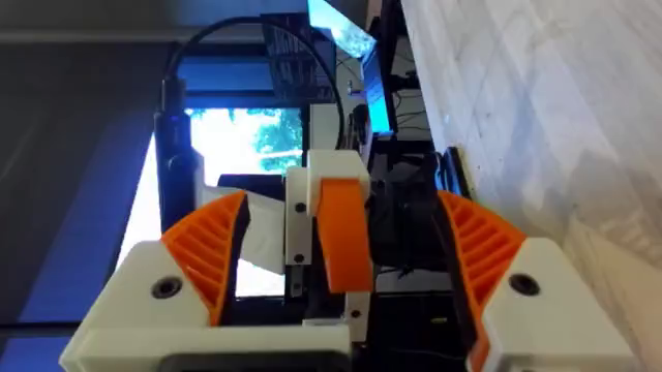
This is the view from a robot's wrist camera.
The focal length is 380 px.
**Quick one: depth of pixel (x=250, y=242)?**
~0.310 metres

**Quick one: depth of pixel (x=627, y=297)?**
~0.209 metres

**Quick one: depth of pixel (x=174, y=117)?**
~0.306 metres

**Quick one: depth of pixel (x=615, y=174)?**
~0.216 metres

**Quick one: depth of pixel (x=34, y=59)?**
~3.028 metres

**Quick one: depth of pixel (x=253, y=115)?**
~3.284 metres

